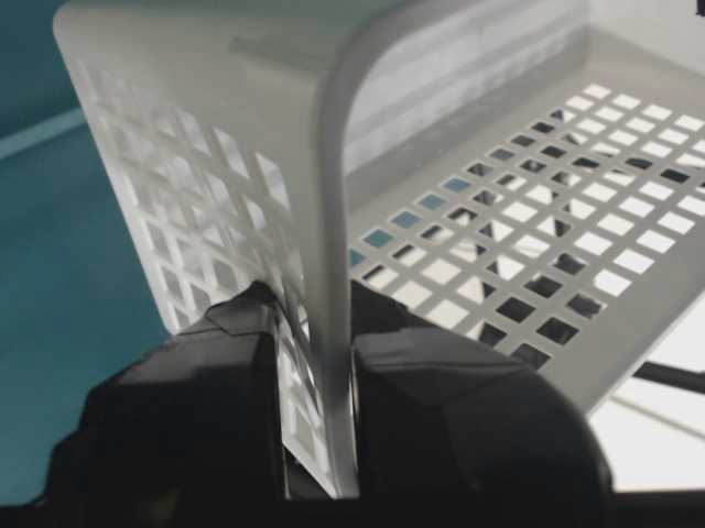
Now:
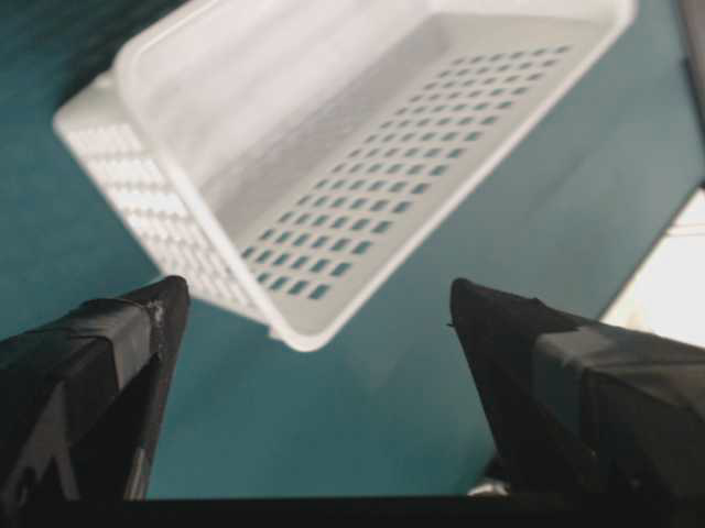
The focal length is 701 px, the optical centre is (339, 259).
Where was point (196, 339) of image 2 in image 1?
out of view
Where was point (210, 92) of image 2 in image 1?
out of view
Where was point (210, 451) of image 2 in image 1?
out of view
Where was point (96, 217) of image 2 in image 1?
out of view
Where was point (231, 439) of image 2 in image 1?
out of view
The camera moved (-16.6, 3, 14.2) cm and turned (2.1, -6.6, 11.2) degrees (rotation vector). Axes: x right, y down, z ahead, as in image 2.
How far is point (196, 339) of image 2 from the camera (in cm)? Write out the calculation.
Same point in image 1: out of view, so can't triangulate
Depth ≈ 38.5 cm
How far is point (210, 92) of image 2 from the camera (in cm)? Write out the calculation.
Same point in image 1: out of view, so can't triangulate
Depth ≈ 37.3 cm
